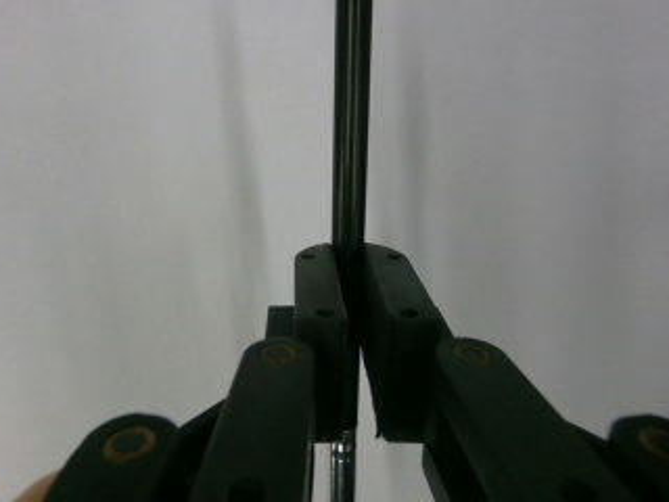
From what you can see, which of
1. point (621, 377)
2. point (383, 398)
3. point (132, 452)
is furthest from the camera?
point (621, 377)

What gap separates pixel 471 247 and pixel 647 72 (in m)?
0.082

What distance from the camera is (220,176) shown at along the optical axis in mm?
166

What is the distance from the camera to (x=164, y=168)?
165 mm

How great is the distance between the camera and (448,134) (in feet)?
0.533

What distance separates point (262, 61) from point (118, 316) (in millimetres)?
114

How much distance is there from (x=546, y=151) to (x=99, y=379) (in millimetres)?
196

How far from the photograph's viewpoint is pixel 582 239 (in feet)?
0.559

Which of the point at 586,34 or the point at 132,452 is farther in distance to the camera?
the point at 586,34

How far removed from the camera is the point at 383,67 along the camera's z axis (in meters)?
0.158

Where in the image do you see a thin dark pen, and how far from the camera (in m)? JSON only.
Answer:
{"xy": [350, 126], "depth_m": 0.083}

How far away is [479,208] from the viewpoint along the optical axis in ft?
0.551

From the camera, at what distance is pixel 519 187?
0.166 metres

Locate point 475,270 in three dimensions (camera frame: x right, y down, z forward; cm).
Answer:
(5.3, 0.7, 17.3)

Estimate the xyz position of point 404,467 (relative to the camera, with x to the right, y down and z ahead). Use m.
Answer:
(0.029, 0.091, 0.192)

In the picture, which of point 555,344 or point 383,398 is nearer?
point 383,398

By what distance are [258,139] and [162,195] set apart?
1.67 inches

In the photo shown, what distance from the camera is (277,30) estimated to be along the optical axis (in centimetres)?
15.5
